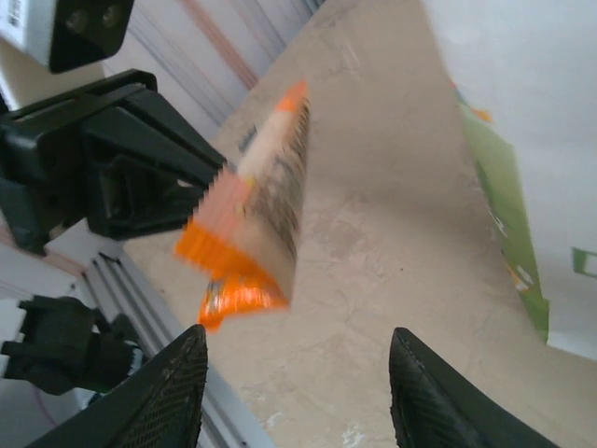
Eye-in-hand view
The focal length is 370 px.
**How far is the packet at column 266, row 196 to the bag wall at column 522, row 140?**
~9.2 cm

**Where along the depth axis is the bag wall at column 522, row 140, counting from the camera?**
Close to 12.9 cm.

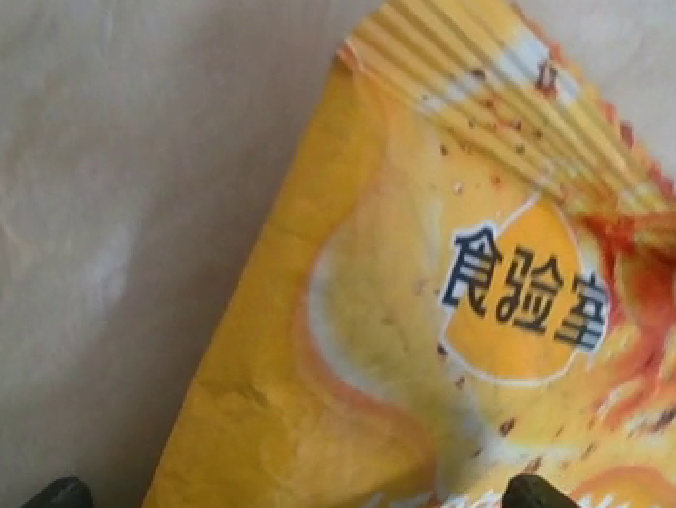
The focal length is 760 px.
**How far is the spot at column 535, row 501 to the bag at column 447, row 435?**
~1.3 cm

**Where along the depth axis is the bag at column 447, row 435, counting from the camera?**
Close to 9.3 cm.

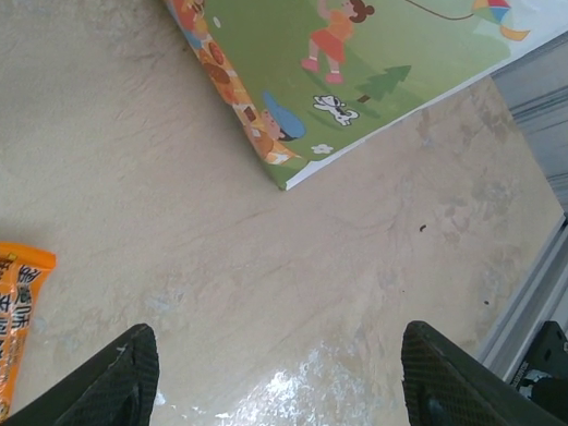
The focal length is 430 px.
**How far is the spot at column 349, row 32 to the spot at column 153, row 26?**
~18.4 cm

**Where along the depth axis is the spot at column 153, row 26, counting from the camera?**
Close to 30.8 cm.

